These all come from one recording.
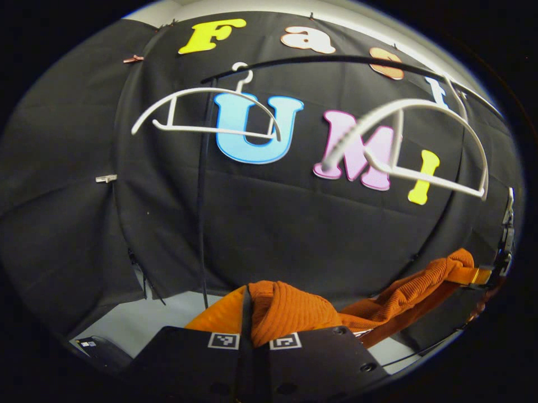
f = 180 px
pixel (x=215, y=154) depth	61.1 cm.
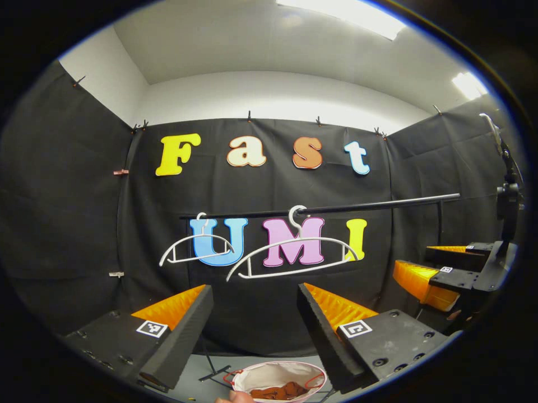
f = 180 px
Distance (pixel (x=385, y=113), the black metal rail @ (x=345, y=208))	208.7 cm.
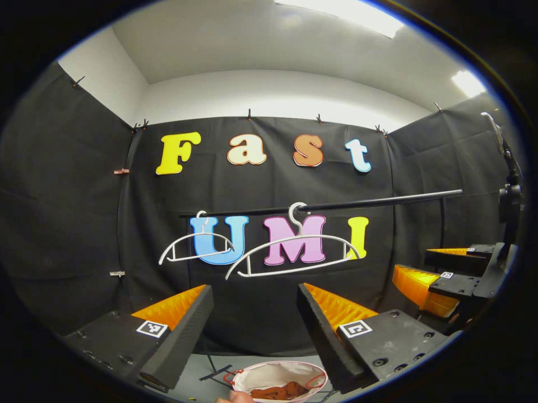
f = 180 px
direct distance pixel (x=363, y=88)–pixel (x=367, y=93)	10.2 cm.
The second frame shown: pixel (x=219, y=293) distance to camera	84.3 cm.
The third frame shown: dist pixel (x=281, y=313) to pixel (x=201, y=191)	95.4 cm.
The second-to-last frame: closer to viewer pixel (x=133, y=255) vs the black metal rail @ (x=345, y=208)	The black metal rail @ (x=345, y=208).
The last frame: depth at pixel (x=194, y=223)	90.2 cm.
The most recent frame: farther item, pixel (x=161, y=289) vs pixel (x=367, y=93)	Pixel (x=367, y=93).
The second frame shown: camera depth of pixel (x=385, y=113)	155.2 cm.
